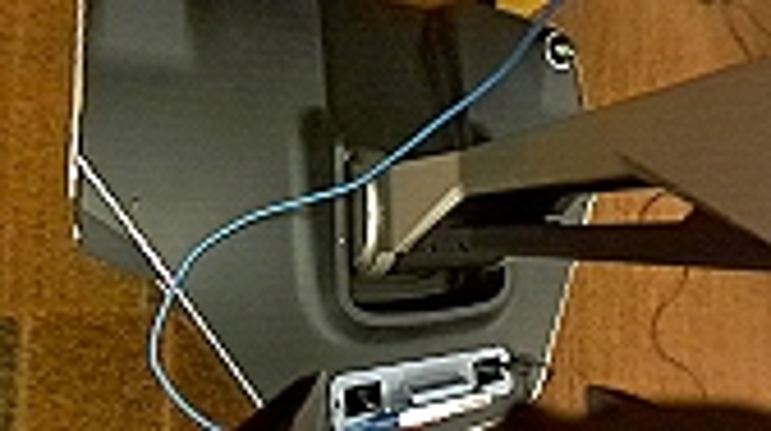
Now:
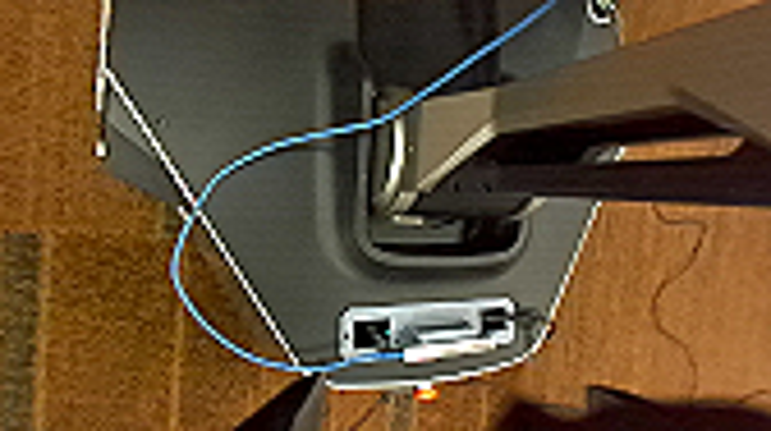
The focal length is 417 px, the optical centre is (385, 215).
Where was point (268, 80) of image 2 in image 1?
[241, 152]
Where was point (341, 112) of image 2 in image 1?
[316, 177]
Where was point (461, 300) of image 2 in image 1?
[452, 354]
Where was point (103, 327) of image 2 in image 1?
[86, 411]
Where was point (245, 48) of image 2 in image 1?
[217, 123]
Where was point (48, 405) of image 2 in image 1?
out of view
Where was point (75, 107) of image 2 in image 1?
[53, 187]
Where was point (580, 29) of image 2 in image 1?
[542, 76]
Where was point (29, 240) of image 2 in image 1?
[7, 325]
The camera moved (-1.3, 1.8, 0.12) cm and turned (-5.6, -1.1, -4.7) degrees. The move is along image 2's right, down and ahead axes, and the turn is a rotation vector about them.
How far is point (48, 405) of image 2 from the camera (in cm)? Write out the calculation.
Match in image 1: out of view, so can't triangulate
Estimated depth ≈ 61.4 cm
